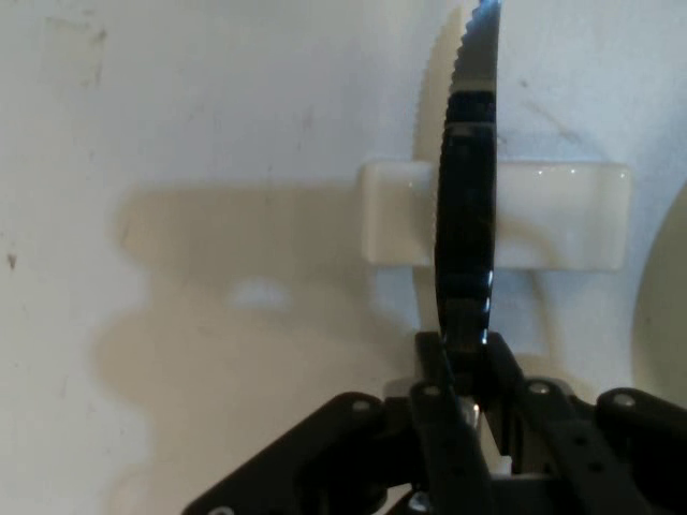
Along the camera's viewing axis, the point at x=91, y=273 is 21.6 cm out.
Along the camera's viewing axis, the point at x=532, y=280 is 21.2 cm out.
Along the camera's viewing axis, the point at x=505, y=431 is 14.7 cm out.
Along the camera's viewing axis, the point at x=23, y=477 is 22.4 cm out.
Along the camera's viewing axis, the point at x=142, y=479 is 22.3 cm out.
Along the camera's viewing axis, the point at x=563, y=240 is 19.7 cm out.
